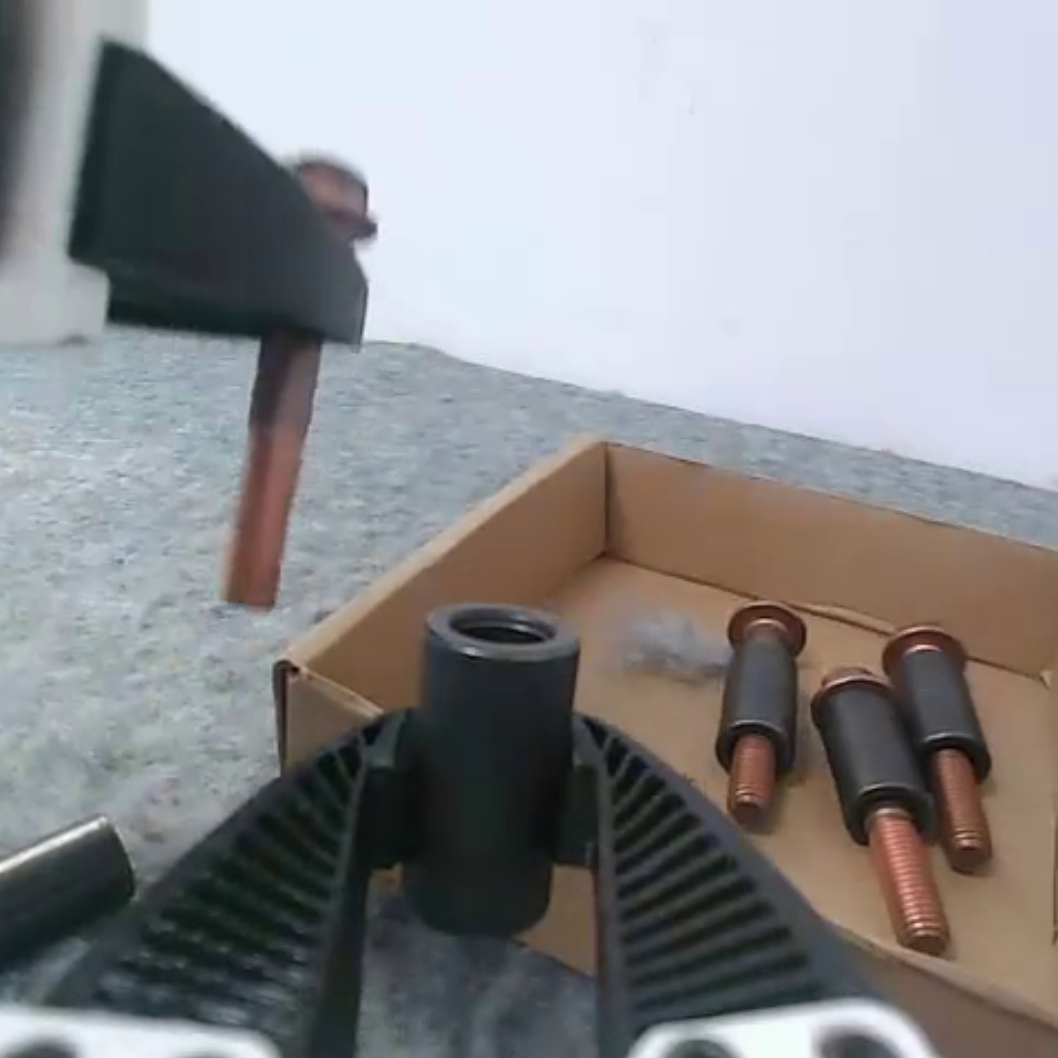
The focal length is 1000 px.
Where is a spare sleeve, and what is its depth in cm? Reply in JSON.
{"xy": [20, 895], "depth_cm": 18.7}
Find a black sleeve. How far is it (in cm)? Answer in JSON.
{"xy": [491, 710], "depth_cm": 11.3}
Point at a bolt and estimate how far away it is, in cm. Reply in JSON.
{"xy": [270, 478], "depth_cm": 15.6}
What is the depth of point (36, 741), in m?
0.245
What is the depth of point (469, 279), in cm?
50.9
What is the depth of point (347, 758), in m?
0.113
